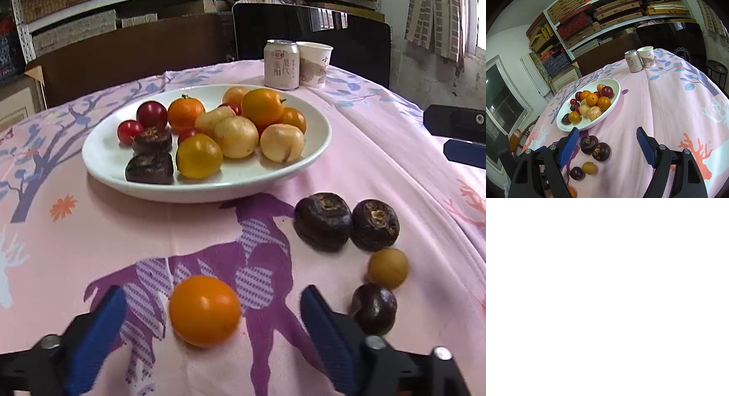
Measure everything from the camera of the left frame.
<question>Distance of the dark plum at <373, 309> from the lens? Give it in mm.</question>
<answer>About 117 mm</answer>
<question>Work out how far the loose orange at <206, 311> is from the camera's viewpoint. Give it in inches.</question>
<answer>About 4.4 in</answer>
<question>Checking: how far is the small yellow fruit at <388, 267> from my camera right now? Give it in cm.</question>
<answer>About 13.9 cm</answer>
